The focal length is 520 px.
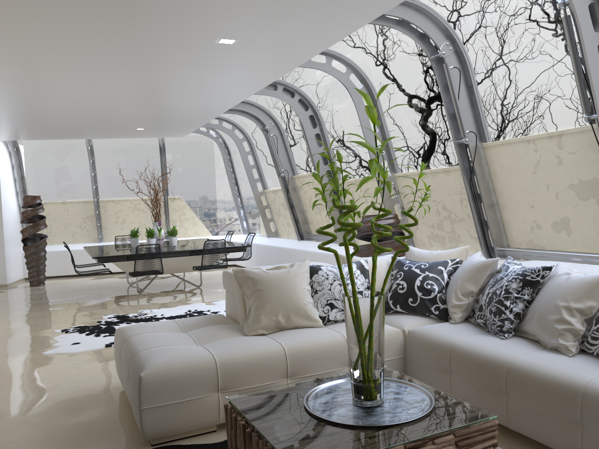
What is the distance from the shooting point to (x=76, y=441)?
10.4 feet

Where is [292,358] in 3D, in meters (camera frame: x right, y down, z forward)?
(-0.04, 0.87, 3.35)

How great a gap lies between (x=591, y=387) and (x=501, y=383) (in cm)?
54

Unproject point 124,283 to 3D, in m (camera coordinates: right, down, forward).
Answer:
(-3.47, 1.16, 10.27)

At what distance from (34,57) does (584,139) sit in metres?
5.00

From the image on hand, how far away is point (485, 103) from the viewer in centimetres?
513

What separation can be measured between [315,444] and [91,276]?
10627 mm

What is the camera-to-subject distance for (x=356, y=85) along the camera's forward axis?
6789 millimetres

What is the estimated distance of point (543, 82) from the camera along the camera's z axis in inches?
177

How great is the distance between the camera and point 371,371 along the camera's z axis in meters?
2.41

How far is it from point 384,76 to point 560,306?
4.01 m

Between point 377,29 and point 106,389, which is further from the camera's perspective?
point 377,29

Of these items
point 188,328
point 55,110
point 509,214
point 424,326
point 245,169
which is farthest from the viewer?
point 245,169

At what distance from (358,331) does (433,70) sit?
4005 millimetres

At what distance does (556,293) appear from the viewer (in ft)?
10.0

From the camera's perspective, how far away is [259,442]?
221 centimetres

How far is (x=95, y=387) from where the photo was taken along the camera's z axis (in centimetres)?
413

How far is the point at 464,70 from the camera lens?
5.18 m

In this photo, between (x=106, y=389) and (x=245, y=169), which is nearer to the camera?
(x=106, y=389)

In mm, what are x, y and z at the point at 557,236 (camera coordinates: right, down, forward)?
(2410, 112, 4851)

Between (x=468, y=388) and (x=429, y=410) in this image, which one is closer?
(x=429, y=410)

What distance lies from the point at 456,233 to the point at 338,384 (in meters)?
3.79

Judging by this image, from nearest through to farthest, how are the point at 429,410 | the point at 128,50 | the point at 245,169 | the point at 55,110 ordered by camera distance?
the point at 429,410 < the point at 128,50 < the point at 55,110 < the point at 245,169
